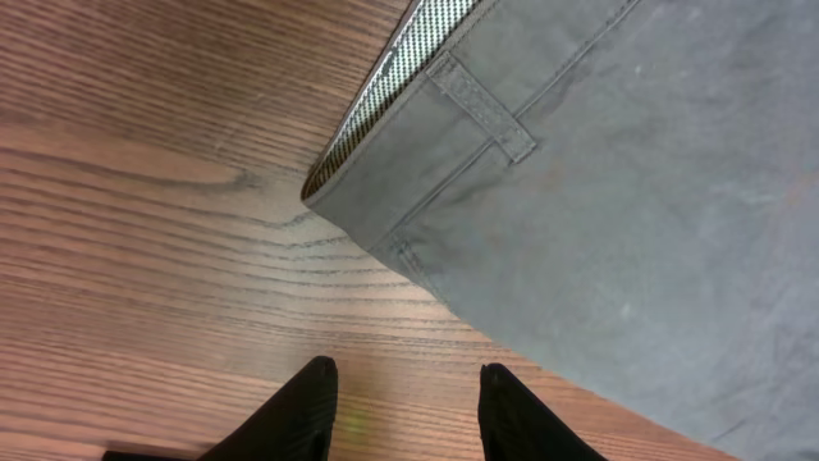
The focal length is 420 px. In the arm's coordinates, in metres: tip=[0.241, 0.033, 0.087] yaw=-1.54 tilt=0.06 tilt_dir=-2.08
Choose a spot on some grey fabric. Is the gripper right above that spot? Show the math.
Grey fabric: at (618, 250)
Where the gripper would land: (397, 202)
Gap right in the picture ≈ 0.106 m
Gap up in the picture ≈ -0.026 m
Picture right, in the arm's axes = (cos(yaw), sin(yaw)) = (cos(-1.54), sin(-1.54)) = (0.031, -1.000)
Picture up, in the arm's axes = (-sin(yaw), cos(yaw)) = (1.000, 0.031)
Move = gap right × picture right + gap up × picture up = 0.106 × (0.031, -1.000) + (-0.026) × (1.000, 0.031) = (-0.023, -0.107) m
New position = tip + move = (0.241, 0.033) + (-0.023, -0.107) = (0.218, -0.074) m
Length of the move = √((-0.023)² + (-0.107)²) = 0.109 m
Lined up (within 0.02 m)? 0.109 ≥ 0.02, so no
